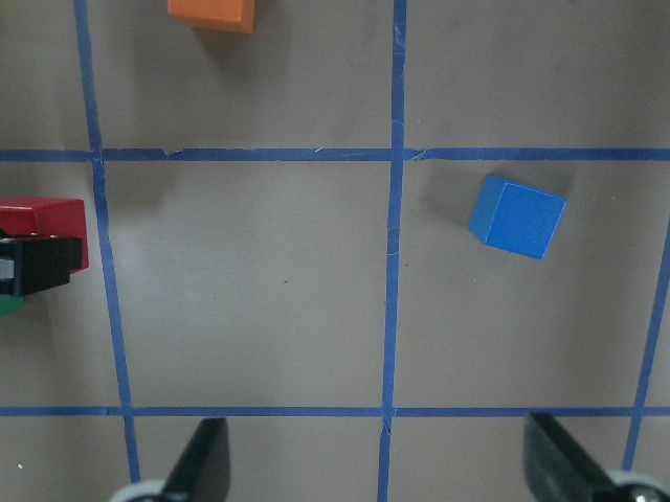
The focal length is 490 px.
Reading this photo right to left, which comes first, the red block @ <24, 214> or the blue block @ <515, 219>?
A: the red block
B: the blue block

B: the blue block

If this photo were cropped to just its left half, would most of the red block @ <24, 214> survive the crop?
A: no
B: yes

B: yes

